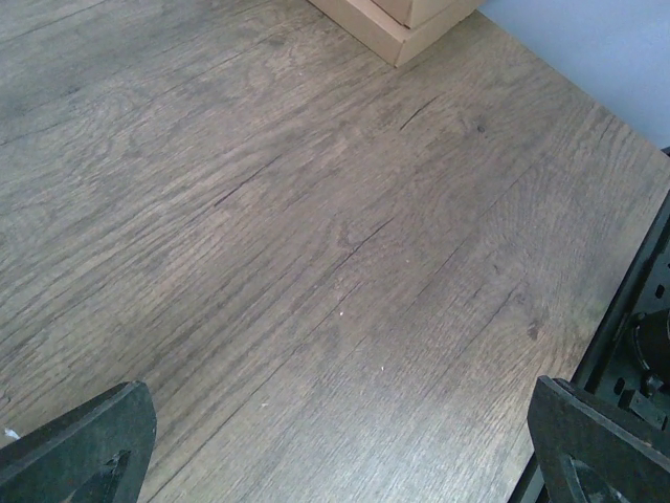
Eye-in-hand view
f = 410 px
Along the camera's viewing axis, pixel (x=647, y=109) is 50.5 cm out.
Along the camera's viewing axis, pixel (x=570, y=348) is 33.7 cm out.
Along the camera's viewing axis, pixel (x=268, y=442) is 26.0 cm out.
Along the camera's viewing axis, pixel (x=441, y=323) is 32.1 cm out.
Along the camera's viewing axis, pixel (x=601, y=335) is 34.6 cm out.
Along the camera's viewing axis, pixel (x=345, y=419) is 27.6 cm out.
